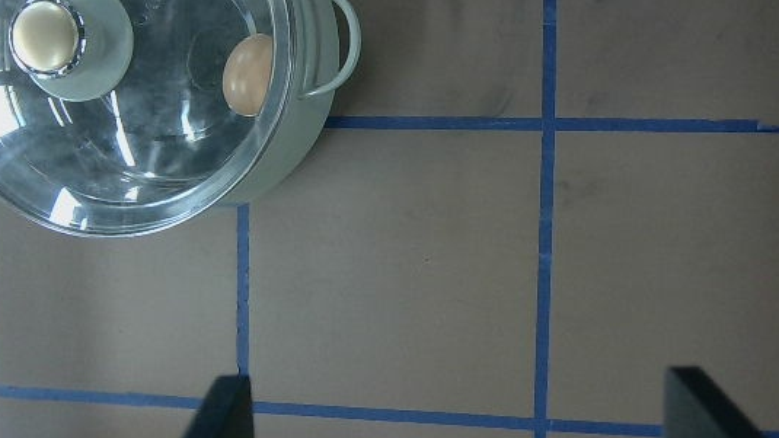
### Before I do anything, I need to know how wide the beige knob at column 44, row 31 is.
3.5 cm

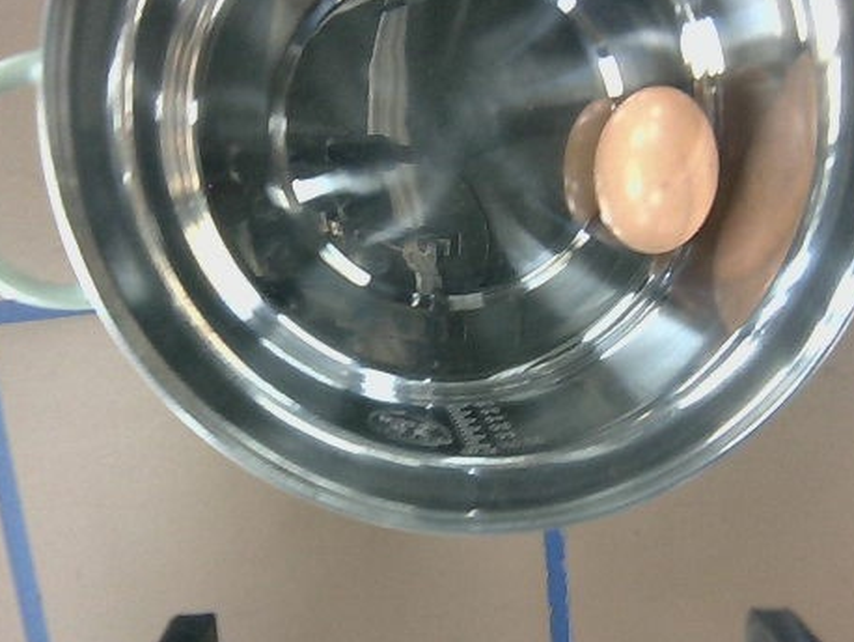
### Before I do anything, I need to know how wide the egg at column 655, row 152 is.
4.1 cm

